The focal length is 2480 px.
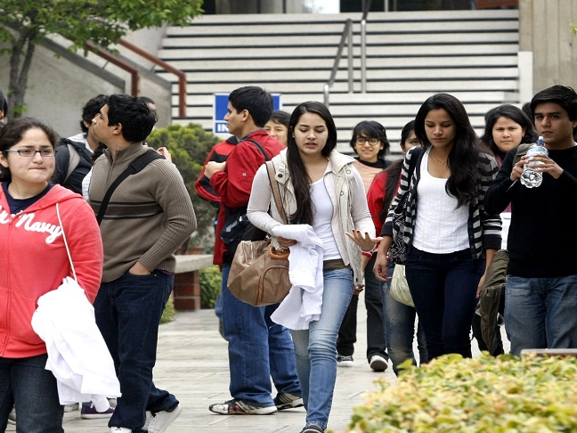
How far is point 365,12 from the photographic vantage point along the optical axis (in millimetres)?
47411

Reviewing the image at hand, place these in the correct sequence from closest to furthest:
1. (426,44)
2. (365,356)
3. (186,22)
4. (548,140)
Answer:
(548,140)
(365,356)
(186,22)
(426,44)

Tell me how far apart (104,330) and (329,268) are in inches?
49.9

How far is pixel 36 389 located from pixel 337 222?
3652mm

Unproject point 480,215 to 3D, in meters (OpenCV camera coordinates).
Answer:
(1.03, -0.01, 13.32)

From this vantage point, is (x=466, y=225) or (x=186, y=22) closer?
(x=466, y=225)

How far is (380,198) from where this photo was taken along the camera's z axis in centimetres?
1727

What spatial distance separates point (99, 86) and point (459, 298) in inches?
1135

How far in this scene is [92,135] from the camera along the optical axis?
51.7 feet

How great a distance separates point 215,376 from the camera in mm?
19295

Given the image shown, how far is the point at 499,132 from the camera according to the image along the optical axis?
15598 mm

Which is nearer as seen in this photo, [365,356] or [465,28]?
[365,356]

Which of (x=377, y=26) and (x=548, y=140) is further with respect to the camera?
(x=377, y=26)

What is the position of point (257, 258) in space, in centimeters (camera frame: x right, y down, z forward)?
(-17, 23, 1379)

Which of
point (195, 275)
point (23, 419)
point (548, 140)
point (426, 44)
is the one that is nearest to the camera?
point (23, 419)

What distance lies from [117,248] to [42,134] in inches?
90.1

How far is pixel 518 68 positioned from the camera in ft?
153

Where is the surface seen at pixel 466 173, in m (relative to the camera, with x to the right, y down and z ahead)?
(0.94, -0.23, 13.18)

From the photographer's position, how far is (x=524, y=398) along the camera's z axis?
22.4 feet

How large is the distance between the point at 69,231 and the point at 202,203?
22.2 meters

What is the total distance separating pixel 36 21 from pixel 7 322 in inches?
951

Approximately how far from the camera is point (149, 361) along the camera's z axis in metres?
13.2

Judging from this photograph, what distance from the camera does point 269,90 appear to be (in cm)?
4584
